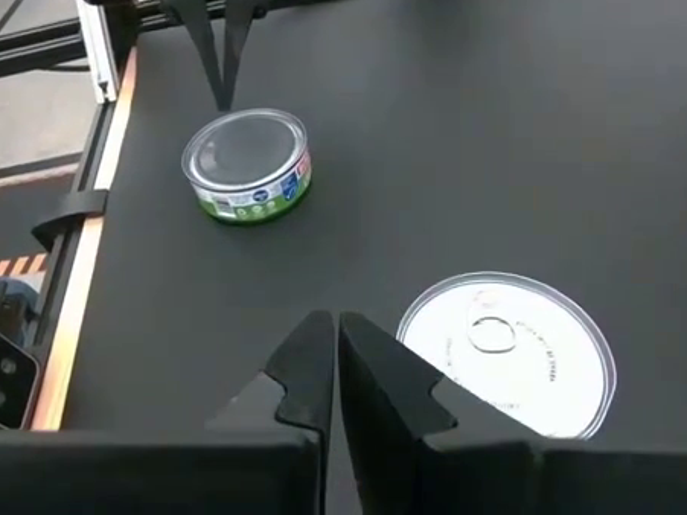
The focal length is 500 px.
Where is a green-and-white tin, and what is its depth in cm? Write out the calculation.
Location: (247, 154)
Edge pixels: (188, 176), (308, 156)
Span in the image = sqrt((308 - 188)**2 + (176 - 156)**2) = 122 px
True span ~ 8.0 cm
Distance = focal length * true span / span in the image = 500 * 8.0 / 122 = 32.8 cm
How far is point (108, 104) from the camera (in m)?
0.48
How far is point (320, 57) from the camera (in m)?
0.45
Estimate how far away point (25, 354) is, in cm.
26.8
